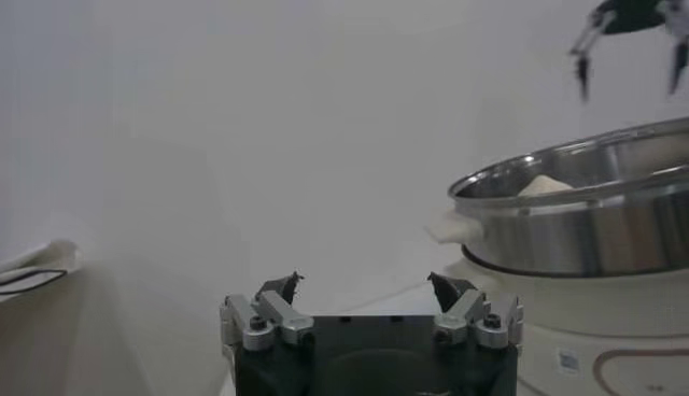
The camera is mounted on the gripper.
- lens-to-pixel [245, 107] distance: 0.619 m
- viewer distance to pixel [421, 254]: 0.705 m
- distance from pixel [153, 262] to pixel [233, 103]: 0.318 m
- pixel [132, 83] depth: 0.588 m
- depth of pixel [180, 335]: 0.661 m
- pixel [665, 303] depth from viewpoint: 0.260 m
